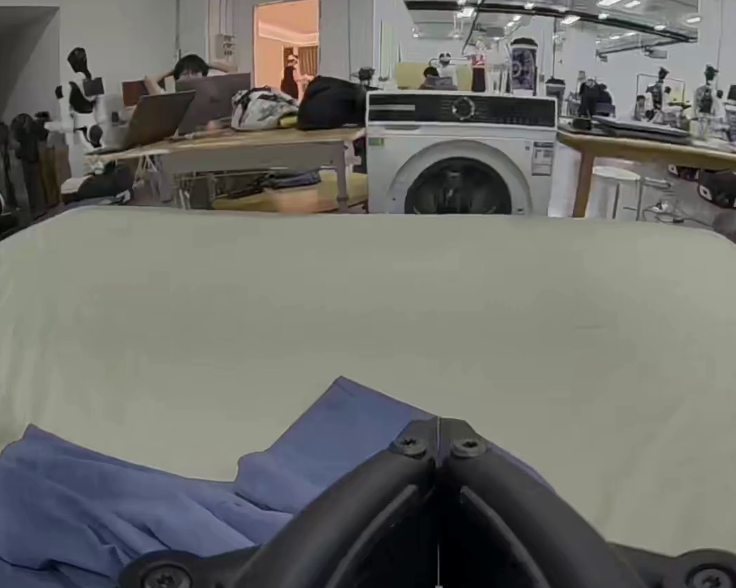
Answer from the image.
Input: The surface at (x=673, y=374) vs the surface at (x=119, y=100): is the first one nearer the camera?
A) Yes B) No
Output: A
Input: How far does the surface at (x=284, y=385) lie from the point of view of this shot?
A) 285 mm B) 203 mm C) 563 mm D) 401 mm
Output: D
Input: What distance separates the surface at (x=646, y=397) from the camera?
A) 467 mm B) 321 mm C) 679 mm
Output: B
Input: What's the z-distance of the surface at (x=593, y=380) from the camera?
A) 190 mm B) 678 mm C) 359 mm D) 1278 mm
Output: C
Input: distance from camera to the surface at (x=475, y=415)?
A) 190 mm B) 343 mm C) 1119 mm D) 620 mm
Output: B
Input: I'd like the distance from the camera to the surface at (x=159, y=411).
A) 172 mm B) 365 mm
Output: B
